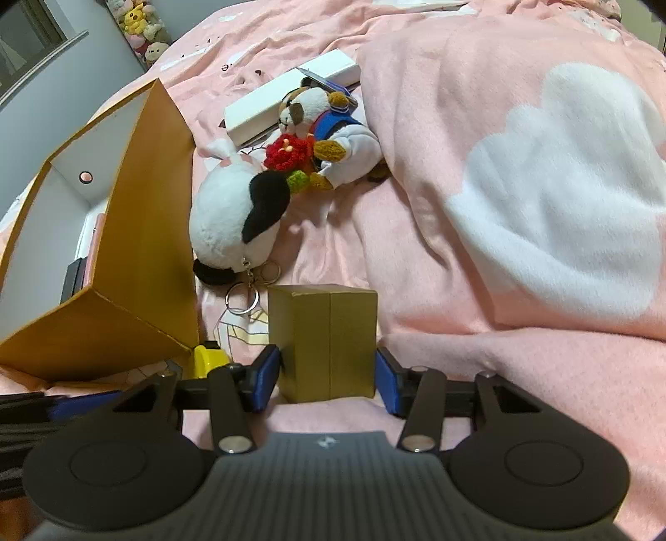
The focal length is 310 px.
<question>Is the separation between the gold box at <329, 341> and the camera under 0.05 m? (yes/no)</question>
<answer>No.</answer>
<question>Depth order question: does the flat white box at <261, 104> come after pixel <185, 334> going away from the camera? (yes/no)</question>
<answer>Yes.</answer>
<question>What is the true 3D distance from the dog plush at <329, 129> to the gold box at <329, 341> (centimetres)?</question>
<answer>17.4 cm.</answer>
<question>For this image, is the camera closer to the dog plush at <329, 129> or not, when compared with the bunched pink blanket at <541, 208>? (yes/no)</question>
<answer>No.</answer>
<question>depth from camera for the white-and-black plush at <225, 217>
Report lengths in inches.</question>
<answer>8.5 in.</answer>
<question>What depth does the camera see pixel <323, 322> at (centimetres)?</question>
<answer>13.4 cm.</answer>
